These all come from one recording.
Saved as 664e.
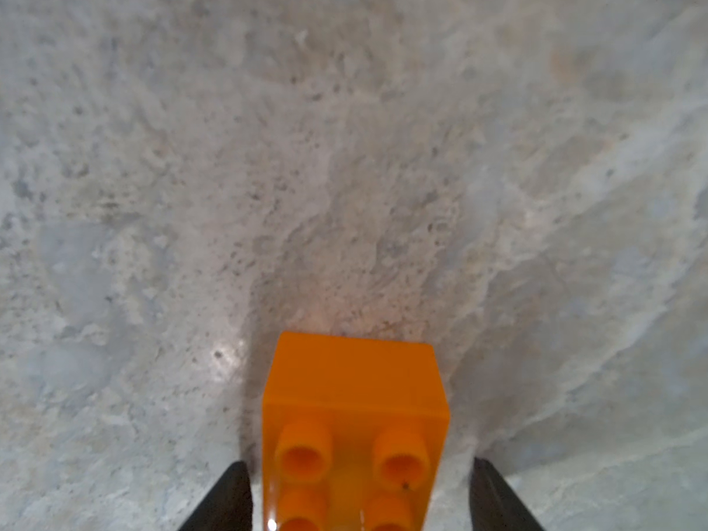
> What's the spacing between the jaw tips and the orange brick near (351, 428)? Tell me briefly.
Roughly 34 mm.
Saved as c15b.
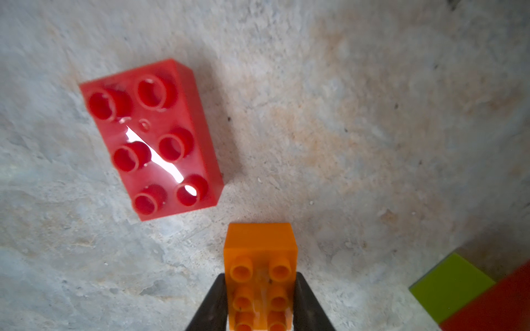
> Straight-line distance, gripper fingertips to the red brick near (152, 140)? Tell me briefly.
Around 78 mm to the red brick near (152, 140).
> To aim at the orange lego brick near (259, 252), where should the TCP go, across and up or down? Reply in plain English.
0 mm right and 25 mm up in the end effector's frame.
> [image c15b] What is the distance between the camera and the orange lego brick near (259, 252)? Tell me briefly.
Depth: 78 mm.
